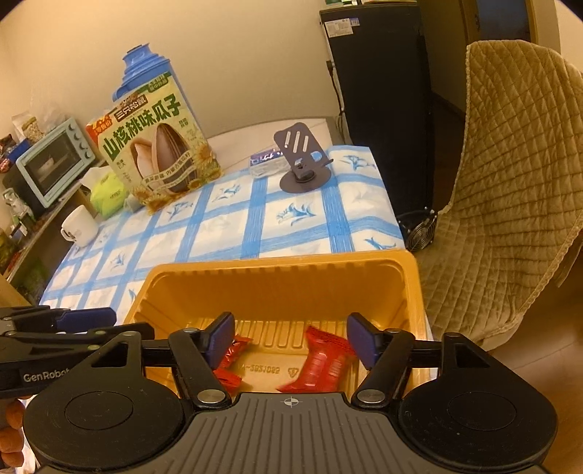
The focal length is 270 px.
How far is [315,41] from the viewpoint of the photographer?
82.4 centimetres

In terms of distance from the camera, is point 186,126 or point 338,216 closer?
point 338,216

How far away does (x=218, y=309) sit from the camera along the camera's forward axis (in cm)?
28.4

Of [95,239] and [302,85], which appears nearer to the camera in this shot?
[95,239]

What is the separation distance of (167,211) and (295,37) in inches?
33.30

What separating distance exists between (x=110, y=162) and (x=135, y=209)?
0.161 metres

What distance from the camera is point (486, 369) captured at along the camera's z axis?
0.190 ft

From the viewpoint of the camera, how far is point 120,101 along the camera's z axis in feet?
1.208

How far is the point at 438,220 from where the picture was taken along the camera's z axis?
0.728 m

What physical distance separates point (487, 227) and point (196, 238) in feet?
2.260

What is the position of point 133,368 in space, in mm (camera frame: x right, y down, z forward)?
(-44, 32, 62)

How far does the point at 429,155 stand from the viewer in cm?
81.4

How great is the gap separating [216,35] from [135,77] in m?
0.614

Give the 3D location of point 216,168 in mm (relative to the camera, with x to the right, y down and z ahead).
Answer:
(-158, -176, 544)

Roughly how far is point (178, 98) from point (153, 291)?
14.16 inches

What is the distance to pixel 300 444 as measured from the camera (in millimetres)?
43

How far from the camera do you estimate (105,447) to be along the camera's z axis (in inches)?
1.30

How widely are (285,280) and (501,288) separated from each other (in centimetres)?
59.1

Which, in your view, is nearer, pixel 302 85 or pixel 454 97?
pixel 302 85

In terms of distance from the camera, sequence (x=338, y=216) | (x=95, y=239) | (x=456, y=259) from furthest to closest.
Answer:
(x=456, y=259)
(x=95, y=239)
(x=338, y=216)

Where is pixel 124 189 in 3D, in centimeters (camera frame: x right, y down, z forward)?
(-44.8, -16.7, 61.8)

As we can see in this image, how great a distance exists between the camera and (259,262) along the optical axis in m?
0.245

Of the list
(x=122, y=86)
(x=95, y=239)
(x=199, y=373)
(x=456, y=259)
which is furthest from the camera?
(x=456, y=259)
